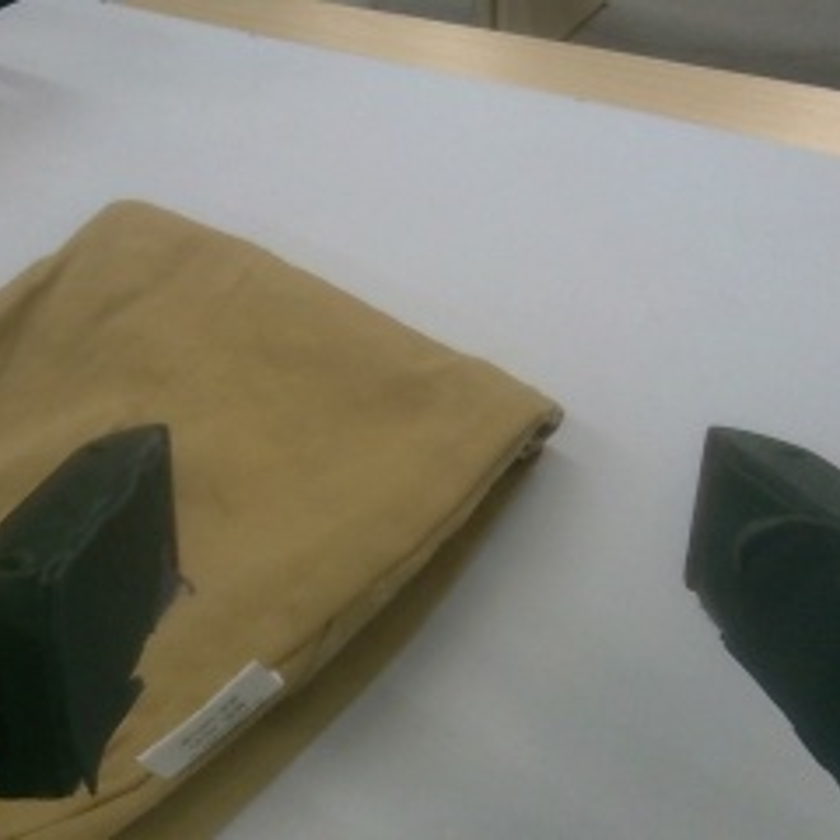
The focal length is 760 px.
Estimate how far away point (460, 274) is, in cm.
26.8
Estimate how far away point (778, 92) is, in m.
0.37
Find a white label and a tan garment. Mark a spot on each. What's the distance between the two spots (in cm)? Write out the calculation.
White label: pixel (253, 687), depth ≈ 13.4 cm
Tan garment: pixel (351, 432), depth ≈ 20.3 cm
Gap in the image plane ≈ 4.7 cm
Depth gap = 20.3 − 13.4 = 6.9 cm
Straight-line distance = √(gap in the image plane² + depth gap²) = √(4.7² + 6.9²) = 8.3 cm
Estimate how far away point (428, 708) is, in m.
0.17
